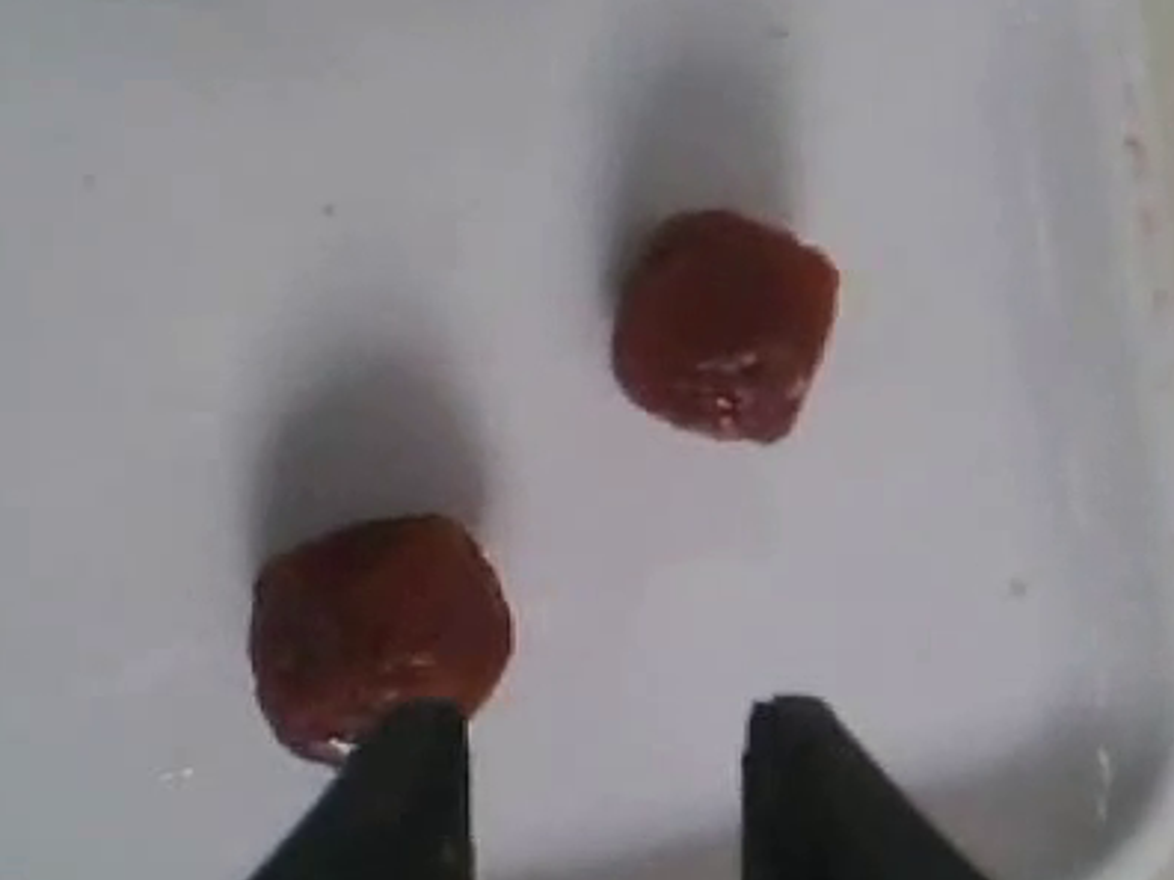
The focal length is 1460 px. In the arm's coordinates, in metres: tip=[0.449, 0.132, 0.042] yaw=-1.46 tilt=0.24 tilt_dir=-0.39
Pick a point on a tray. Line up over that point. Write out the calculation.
Tray: at (167, 140)
Spot straight below the gripper: (543, 605)
Gap right in the image ≈ -0.043 m
Gap up in the image ≈ 0.054 m
Image right, in the arm's axes = (cos(yaw), sin(yaw)) = (cos(-1.46), sin(-1.46)) = (0.111, -0.994)
Image up, in the arm's axes = (-sin(yaw), cos(yaw)) = (0.994, 0.111)
Move = gap right × image right + gap up × image up = -0.043 × (0.111, -0.994) + 0.054 × (0.994, 0.111) = (0.049, 0.049) m
Goal = tip + move = (0.449, 0.132) + (0.049, 0.049) = (0.498, 0.181) m
Distance to move = √(0.049² + 0.049²) = 0.069 m
Lined up already (within 0.02 m)? 0.069 ≥ 0.02, so no
